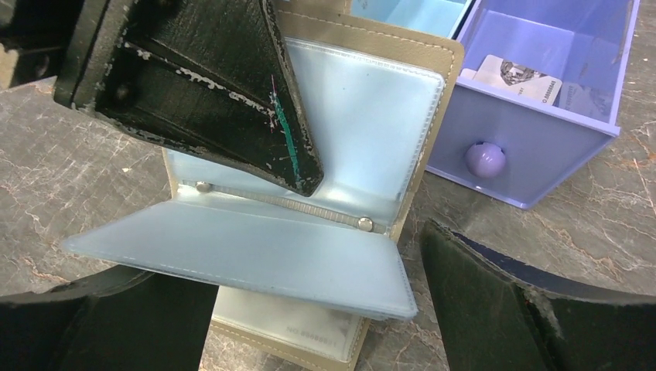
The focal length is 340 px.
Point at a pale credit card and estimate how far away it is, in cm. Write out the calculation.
Position in the image: (502, 73)
Opposite edges: (480, 66), (557, 92)
Apparent span = √((557 - 480)² + (92 - 66)²) = 81 px
Real span ≈ 5.3 cm
Depth = focal length · real span / apparent span = 340 · 5.3 / 81 = 22.2 cm
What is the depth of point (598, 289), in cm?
7.5
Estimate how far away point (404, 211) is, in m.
0.135
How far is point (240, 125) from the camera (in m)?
0.115
